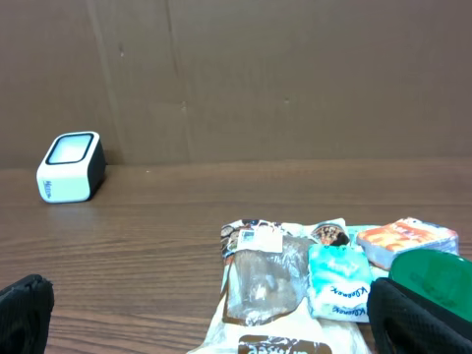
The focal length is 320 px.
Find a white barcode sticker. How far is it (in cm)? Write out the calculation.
Position in the image: (262, 239)
Opposite edges: (238, 238), (282, 239)
Size in the image = √((282 − 238)² + (239 − 238)²) = 44 px
Real size ≈ 4.7 cm
Depth = focal length × real size / size in the image = 320 × 4.7 / 44 = 34.2 cm
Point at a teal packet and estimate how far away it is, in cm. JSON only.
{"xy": [340, 279], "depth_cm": 26.5}
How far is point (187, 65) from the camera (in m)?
0.579
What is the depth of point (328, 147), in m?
0.600
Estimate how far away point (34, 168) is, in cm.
72.3
